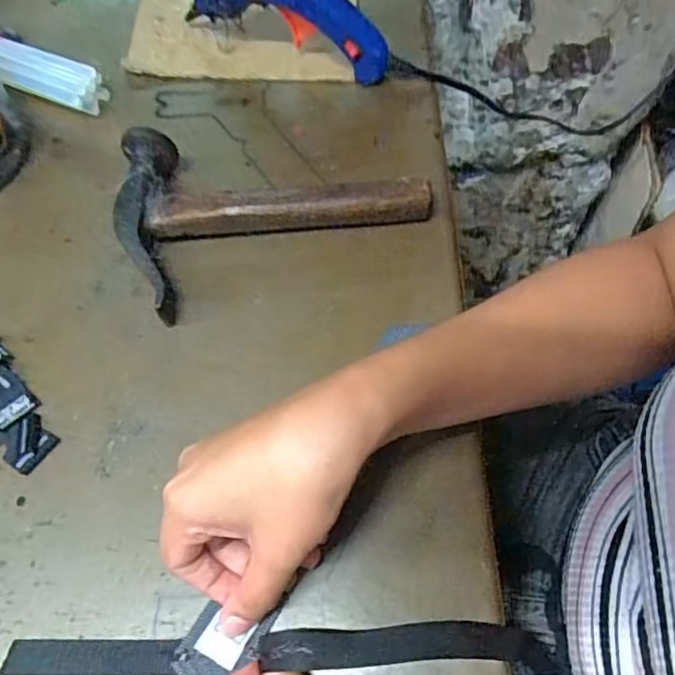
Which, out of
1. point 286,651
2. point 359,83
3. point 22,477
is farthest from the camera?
point 359,83

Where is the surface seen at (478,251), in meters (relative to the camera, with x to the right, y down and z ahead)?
(0.166, -0.093, 0.699)

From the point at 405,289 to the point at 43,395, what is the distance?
0.700 feet

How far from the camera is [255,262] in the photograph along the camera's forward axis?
1.244 feet

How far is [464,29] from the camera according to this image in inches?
21.22

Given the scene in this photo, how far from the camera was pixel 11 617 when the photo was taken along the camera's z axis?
0.902ft

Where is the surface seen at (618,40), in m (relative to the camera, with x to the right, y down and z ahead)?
(0.220, -0.224, 0.486)

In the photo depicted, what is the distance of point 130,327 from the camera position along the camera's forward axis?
357 mm

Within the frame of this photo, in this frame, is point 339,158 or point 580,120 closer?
point 339,158

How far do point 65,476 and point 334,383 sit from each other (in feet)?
0.537

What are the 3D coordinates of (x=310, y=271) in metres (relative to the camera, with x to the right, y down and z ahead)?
(-0.014, -0.036, 0.370)

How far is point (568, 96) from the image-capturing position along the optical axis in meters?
0.529

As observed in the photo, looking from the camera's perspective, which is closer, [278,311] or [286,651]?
[286,651]

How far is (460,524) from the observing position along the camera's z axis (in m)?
0.288

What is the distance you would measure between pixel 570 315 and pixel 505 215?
39.0 cm

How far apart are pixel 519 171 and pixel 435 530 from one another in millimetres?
425

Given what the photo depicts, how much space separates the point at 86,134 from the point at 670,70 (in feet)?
1.485

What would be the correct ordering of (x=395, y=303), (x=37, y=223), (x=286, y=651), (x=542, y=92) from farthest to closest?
1. (x=542, y=92)
2. (x=37, y=223)
3. (x=395, y=303)
4. (x=286, y=651)

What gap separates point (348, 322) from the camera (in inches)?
14.02

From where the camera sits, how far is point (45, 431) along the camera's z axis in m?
0.323

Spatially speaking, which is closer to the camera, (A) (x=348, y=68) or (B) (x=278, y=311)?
(B) (x=278, y=311)

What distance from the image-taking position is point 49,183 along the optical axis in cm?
41.9

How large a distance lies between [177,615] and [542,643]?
241mm
